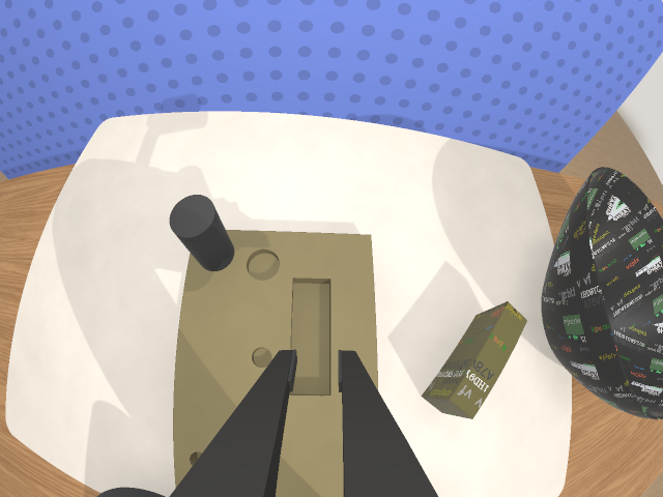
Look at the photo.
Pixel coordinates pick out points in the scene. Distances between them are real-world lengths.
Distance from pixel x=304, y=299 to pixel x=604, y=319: 21.0 cm
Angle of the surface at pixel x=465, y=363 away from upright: 1 degree
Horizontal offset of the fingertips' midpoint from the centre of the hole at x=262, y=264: 7.8 cm
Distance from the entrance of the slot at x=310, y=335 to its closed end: 1.2 cm
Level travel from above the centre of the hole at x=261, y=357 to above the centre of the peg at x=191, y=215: 8.5 cm
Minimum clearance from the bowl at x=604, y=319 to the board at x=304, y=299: 14.5 cm
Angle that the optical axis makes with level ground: 65 degrees
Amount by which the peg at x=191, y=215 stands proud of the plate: 5.6 cm
